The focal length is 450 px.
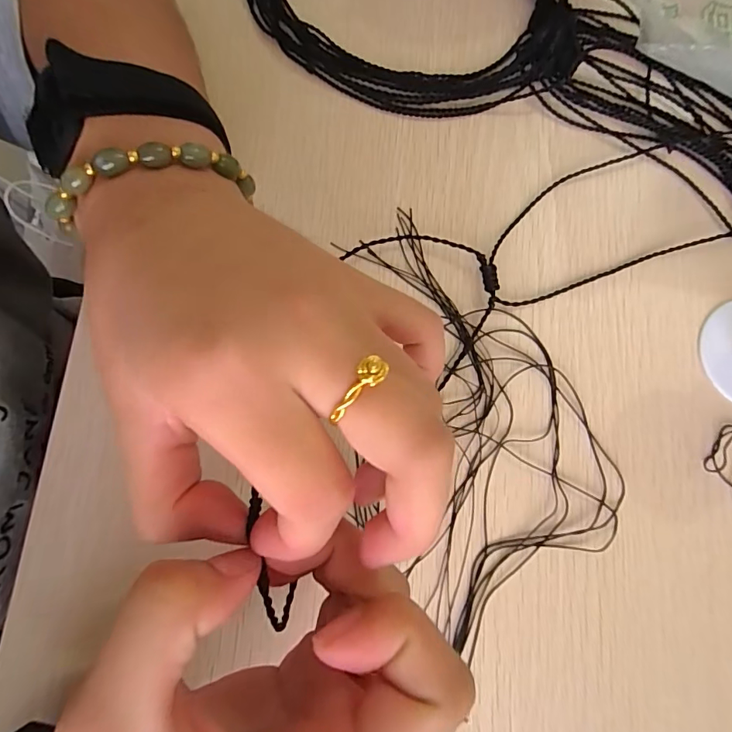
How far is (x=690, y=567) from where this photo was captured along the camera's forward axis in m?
0.204

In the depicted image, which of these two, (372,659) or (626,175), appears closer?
(372,659)

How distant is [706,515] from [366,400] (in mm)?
199

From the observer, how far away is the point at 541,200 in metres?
0.227

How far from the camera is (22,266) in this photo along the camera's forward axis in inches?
12.47

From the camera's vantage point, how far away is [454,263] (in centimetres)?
22.7

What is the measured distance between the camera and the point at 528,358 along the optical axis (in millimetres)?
218

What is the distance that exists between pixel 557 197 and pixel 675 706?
0.792 feet

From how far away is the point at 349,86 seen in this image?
0.796 ft

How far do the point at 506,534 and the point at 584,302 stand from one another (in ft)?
0.393

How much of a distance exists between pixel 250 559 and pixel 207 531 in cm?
1.5

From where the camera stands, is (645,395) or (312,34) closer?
(645,395)

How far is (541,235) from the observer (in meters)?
0.227

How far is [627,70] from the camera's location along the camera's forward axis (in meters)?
0.235

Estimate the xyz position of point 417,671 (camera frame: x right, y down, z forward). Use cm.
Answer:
(1.4, 7.2, 11.5)

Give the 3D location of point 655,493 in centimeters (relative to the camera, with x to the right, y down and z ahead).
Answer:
(13.8, 5.8, 20.7)

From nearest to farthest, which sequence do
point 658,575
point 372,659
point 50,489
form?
point 372,659 → point 658,575 → point 50,489

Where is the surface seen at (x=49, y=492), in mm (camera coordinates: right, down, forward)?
(-143, 55, 225)

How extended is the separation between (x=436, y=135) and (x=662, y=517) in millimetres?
226

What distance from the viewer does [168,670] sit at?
115 mm

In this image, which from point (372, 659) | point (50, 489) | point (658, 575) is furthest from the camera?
point (50, 489)

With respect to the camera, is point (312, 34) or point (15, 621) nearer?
point (15, 621)

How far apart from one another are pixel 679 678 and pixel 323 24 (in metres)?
0.376
